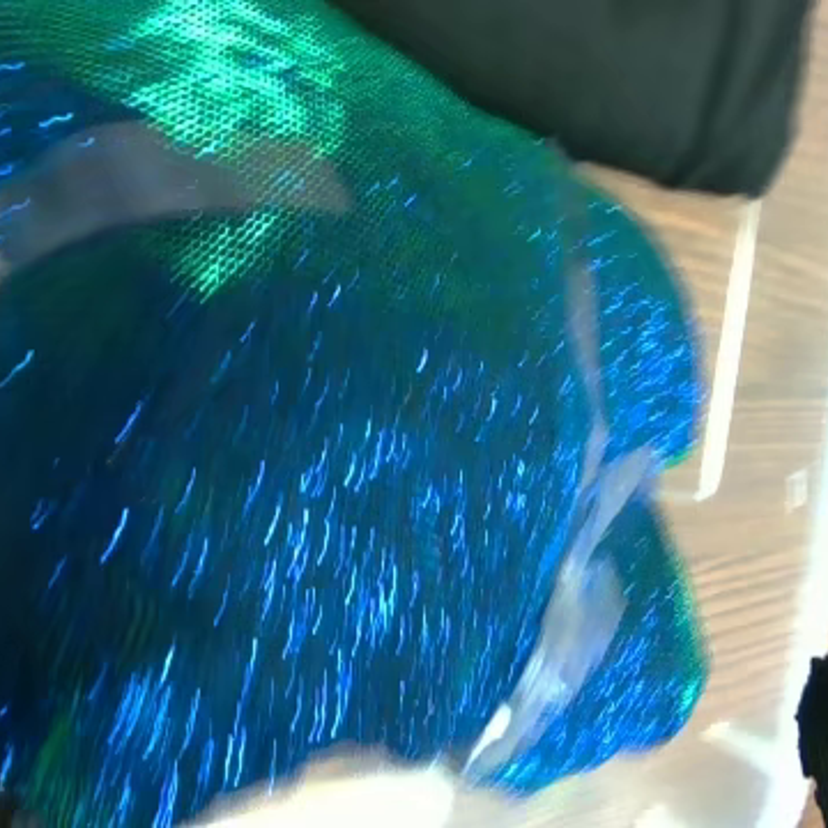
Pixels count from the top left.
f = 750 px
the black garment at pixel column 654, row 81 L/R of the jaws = Right.
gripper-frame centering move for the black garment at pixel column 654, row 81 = Right: 52 millimeters, up: 65 millimeters.
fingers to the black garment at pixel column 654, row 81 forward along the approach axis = 141 millimeters.
